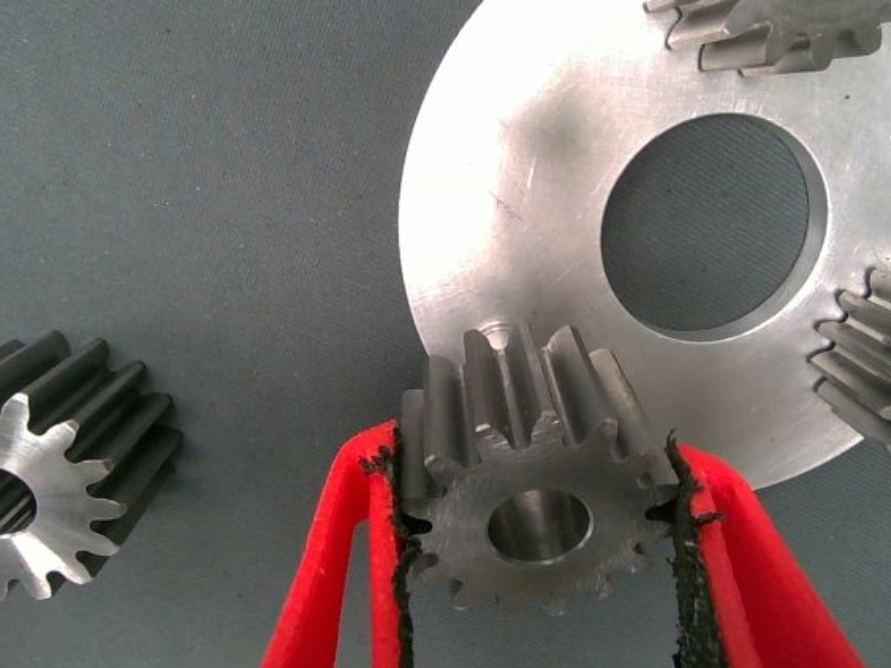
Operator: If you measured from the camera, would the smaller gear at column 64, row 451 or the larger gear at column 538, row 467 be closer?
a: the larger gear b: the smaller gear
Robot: a
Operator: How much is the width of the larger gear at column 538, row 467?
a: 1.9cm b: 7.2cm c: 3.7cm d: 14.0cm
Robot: c
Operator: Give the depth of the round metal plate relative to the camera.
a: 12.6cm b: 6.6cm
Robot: a
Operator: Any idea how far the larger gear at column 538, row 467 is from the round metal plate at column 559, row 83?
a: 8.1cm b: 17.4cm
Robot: a
